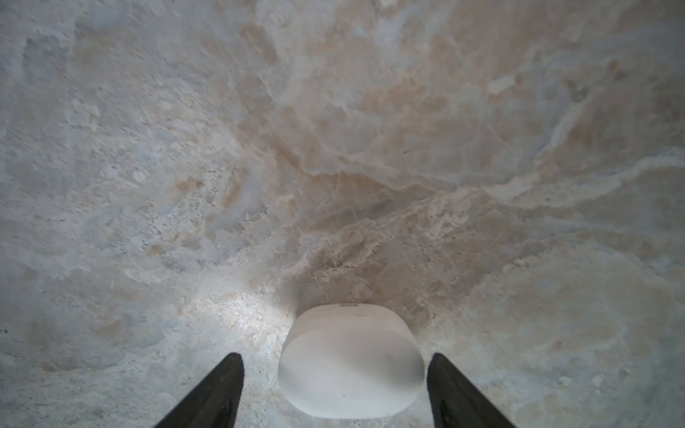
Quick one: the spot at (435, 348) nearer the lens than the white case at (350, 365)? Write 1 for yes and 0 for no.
0

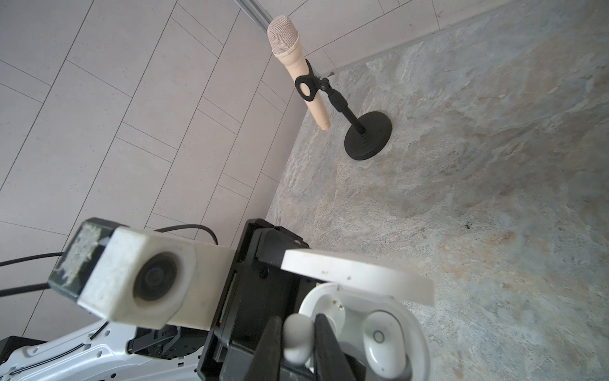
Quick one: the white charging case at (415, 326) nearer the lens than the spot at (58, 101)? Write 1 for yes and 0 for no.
1

